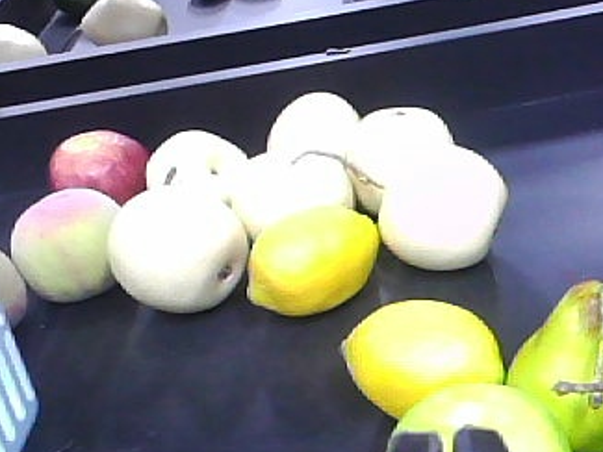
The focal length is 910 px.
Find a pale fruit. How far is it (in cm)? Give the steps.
Position in the image: (420, 345)
Edge pixels: (351, 375), (488, 328)
Apparent size = √((488 − 351)² + (375 − 328)²) = 145 px
Actual size ≈ 7.6 cm
Distance = focal length × actual size / apparent size = 910 × 7.6 / 145 = 47.7 cm
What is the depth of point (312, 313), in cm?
59.1
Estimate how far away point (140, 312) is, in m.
0.625
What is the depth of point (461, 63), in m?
0.796
